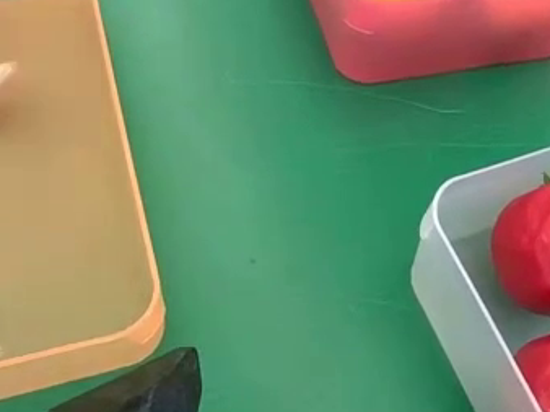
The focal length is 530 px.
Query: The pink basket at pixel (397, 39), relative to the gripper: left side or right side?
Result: Right, that's it.
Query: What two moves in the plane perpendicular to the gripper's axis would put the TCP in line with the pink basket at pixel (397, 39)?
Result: It's 2.4 cm to the right and 8.0 cm up.
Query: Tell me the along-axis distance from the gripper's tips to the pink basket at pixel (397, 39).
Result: Still 22.0 cm.
